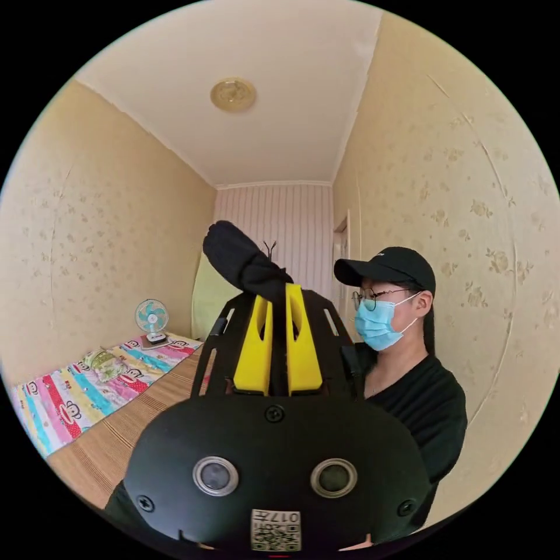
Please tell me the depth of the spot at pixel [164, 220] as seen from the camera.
160.7 cm.
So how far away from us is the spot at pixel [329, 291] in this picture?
244.6 cm or so.
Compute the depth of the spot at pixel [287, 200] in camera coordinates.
Approximately 238.4 cm.
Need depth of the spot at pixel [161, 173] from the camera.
The camera is 133.9 cm from the spot at pixel [161, 173].
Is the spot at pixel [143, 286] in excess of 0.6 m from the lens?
yes
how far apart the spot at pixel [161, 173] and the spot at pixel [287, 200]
My estimate is 184.1 cm.
